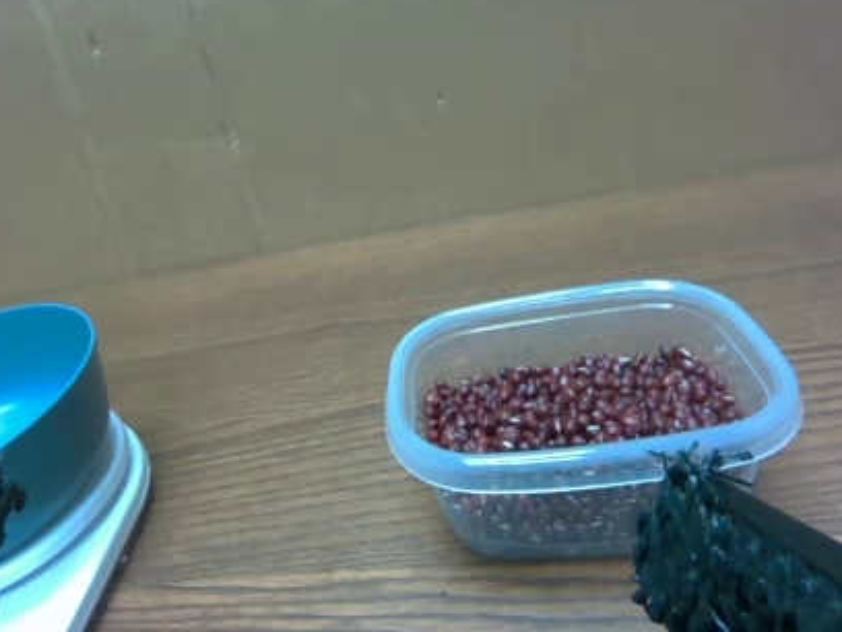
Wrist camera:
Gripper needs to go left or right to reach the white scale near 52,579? It's left for the white scale near 52,579.
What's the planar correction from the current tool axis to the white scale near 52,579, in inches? It's 5.2 in to the left and 7.7 in down.
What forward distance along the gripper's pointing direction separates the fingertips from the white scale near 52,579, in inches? Something like 5.8 in.
